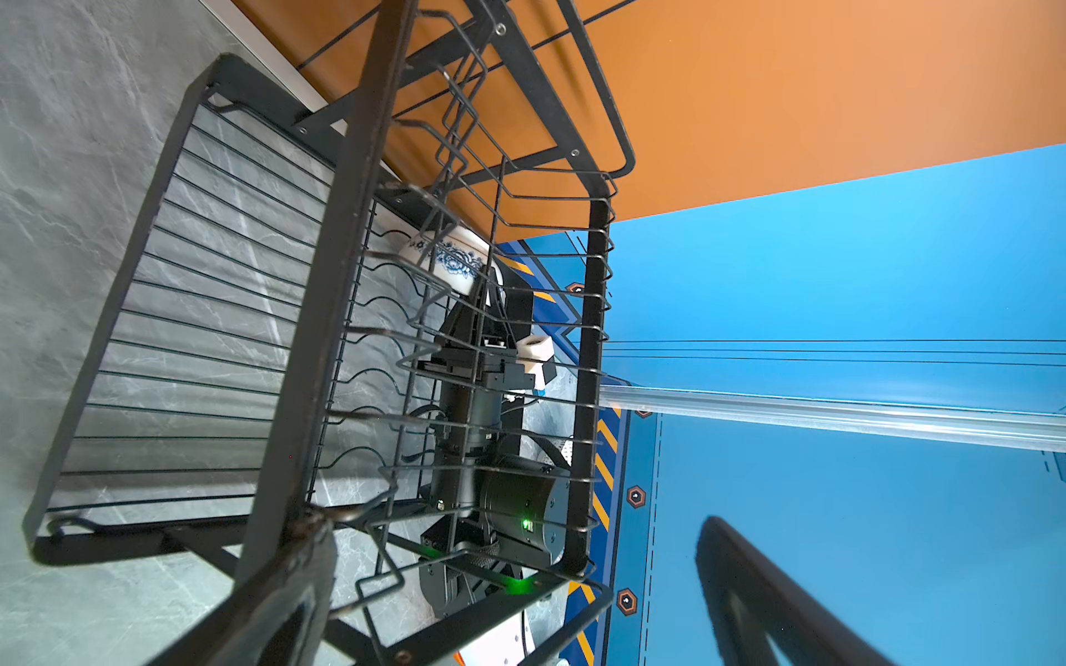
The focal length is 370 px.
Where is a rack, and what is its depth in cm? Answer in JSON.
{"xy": [253, 424], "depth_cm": 30.4}
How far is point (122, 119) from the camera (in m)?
0.245
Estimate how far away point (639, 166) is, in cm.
36.9
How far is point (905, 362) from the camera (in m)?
0.564
